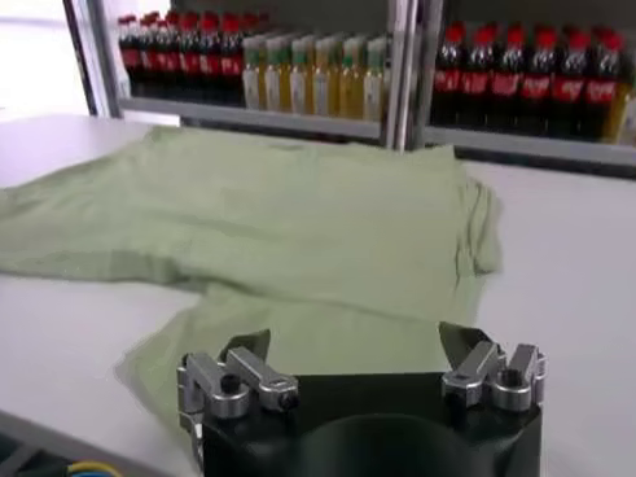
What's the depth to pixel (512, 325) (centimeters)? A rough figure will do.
29

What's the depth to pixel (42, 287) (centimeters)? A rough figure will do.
34

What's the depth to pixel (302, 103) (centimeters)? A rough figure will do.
73

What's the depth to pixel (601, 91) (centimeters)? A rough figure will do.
59

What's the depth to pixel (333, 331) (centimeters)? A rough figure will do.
30

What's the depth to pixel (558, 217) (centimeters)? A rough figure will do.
41

